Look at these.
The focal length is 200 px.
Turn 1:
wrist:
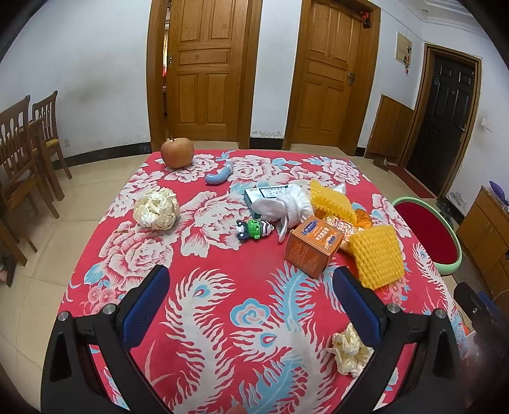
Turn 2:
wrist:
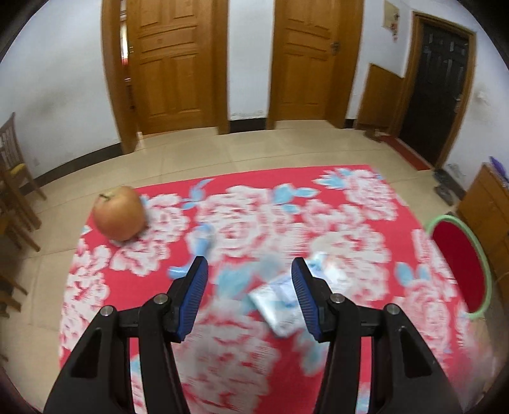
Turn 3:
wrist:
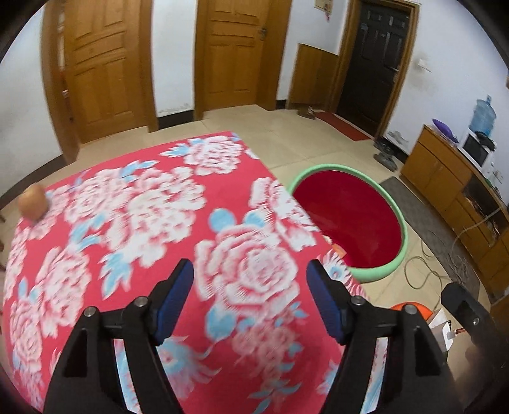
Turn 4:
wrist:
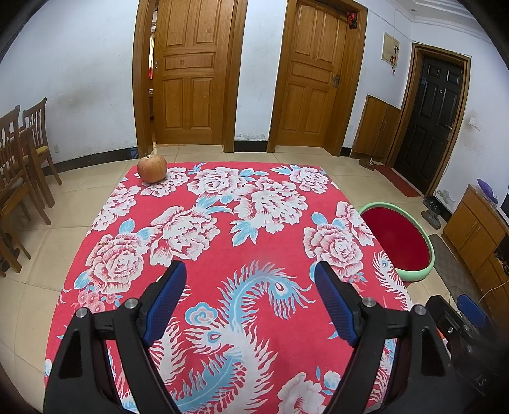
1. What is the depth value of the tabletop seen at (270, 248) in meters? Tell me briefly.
Estimated at 0.296 m.
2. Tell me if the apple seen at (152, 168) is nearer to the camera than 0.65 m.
yes
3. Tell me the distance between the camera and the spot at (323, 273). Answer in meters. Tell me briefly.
Roughly 0.102 m.
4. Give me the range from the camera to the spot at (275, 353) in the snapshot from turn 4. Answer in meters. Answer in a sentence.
I'd say 0.172 m.
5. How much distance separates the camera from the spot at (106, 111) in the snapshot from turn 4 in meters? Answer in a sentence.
That's 1.294 m.
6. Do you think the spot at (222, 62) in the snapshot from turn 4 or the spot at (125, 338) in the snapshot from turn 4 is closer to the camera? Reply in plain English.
The spot at (125, 338) in the snapshot from turn 4, it seems.
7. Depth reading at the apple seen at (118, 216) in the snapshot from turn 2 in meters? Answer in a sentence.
I'd say 0.184 m.
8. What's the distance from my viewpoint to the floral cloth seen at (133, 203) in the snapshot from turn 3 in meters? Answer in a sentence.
The depth is 0.250 m.
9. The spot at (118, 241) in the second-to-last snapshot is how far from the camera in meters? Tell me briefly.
0.205 m from the camera.
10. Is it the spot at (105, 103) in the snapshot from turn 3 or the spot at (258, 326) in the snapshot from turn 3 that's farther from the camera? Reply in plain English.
The spot at (105, 103) in the snapshot from turn 3, I'd say.
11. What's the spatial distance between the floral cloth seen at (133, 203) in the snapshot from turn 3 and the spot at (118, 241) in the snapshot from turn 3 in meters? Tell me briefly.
Approximately 0.067 m.
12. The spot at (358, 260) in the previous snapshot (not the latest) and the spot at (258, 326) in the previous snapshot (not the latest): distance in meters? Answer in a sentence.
They're about 0.376 m apart.
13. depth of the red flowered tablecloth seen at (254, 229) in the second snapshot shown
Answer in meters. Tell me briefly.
Depth: 0.239 m.
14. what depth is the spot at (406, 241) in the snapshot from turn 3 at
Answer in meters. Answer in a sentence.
Its depth is about 0.255 m.
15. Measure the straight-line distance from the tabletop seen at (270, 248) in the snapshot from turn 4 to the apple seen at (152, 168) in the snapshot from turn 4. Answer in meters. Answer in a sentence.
The distance is about 0.297 m.
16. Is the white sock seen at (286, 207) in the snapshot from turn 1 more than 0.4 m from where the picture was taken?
no
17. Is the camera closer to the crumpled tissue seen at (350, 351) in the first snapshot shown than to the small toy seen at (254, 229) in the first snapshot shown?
yes
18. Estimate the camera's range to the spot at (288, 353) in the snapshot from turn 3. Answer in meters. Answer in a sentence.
I'd say 0.146 m.
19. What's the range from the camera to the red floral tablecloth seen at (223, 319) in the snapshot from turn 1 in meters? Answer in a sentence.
I'd say 0.165 m.
